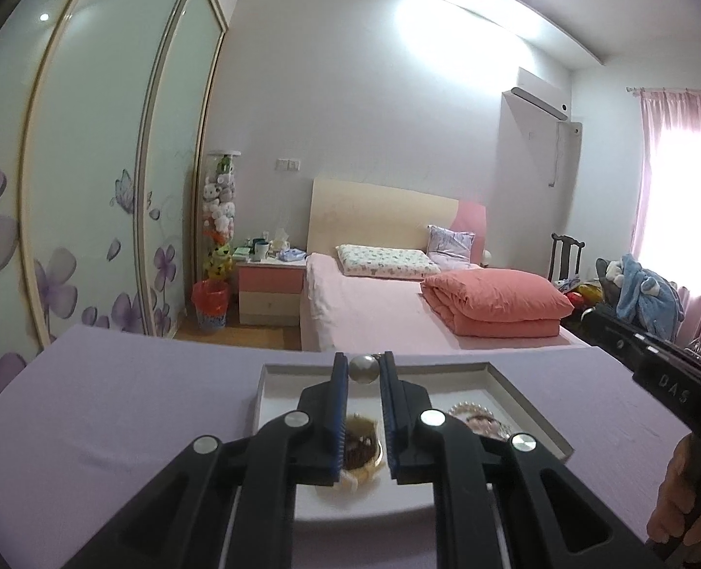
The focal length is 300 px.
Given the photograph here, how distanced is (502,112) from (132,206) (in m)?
2.897

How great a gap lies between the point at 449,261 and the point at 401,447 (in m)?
2.223

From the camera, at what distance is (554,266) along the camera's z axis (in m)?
2.325

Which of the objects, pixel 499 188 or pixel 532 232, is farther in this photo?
pixel 532 232

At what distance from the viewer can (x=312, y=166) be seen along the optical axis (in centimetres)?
207.2

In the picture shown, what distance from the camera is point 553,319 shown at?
1.260 meters

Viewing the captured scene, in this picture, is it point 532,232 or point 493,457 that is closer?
point 493,457

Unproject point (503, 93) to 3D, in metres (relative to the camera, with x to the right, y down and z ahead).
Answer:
(1.387, -1.787, 2.075)

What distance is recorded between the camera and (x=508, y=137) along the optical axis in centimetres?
222.7

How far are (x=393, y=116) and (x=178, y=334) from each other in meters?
2.213

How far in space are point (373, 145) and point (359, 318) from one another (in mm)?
1441

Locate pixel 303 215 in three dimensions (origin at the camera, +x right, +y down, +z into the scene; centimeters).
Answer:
(-35.2, -51.7, 217.1)

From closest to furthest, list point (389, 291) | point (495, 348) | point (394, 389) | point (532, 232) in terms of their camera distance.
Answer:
point (394, 389), point (495, 348), point (389, 291), point (532, 232)

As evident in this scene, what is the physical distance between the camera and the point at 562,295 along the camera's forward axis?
4.133ft

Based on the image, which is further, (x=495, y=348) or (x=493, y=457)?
(x=495, y=348)

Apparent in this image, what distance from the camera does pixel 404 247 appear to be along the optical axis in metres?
2.303

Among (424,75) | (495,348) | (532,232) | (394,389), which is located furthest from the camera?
(532,232)

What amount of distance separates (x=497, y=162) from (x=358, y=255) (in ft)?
5.169

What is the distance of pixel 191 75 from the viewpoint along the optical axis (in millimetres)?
1332

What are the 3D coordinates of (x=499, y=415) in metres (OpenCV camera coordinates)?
(0.195, 0.173, 0.333)

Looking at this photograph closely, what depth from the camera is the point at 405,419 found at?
3.07 inches

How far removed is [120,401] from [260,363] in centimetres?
21.0

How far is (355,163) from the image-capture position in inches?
83.26
